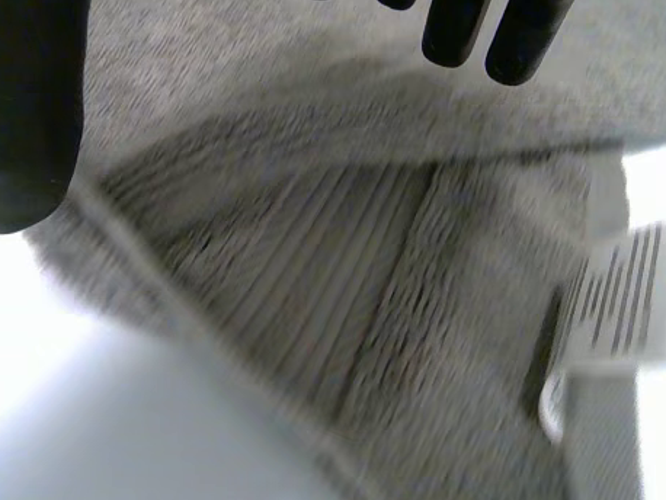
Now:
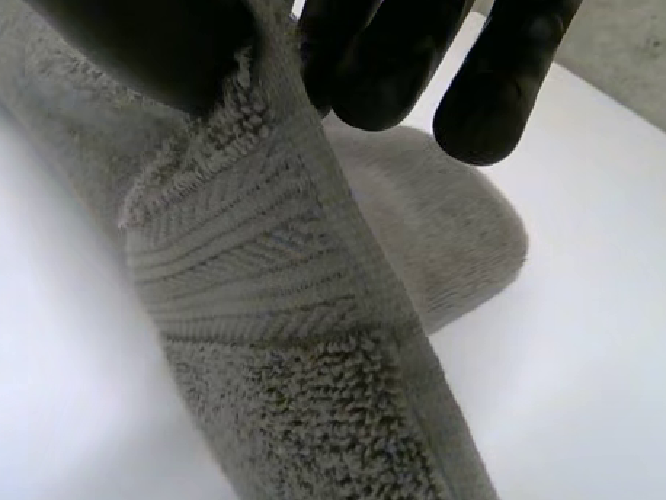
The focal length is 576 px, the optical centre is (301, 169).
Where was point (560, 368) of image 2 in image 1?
out of view
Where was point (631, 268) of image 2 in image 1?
out of view
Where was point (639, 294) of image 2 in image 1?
out of view
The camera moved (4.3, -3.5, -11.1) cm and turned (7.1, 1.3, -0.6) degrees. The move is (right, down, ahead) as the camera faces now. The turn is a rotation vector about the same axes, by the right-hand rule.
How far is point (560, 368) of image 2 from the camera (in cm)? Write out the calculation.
In image 1: out of view, so can't triangulate
Estimated depth ≈ 32.3 cm
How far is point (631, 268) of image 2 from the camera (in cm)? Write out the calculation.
In image 1: out of view, so can't triangulate
Estimated depth ≈ 42.4 cm
